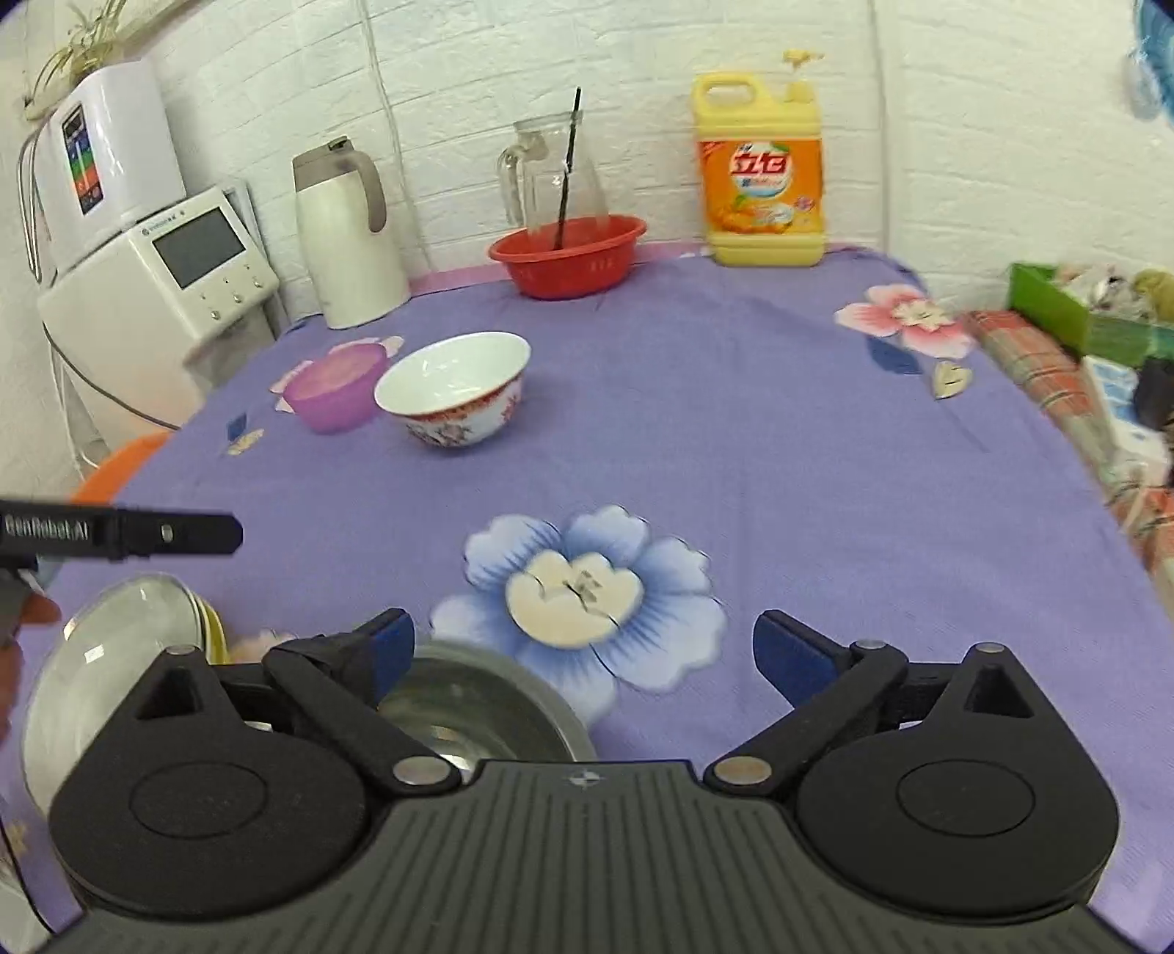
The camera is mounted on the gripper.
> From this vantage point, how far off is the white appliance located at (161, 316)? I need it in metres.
~0.583 metres
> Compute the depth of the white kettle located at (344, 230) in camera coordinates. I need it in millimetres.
~605 millimetres
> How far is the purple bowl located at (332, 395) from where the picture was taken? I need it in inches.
~15.8 inches
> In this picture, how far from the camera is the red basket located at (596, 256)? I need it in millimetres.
~550 millimetres
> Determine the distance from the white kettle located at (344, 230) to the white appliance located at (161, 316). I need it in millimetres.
~311 millimetres
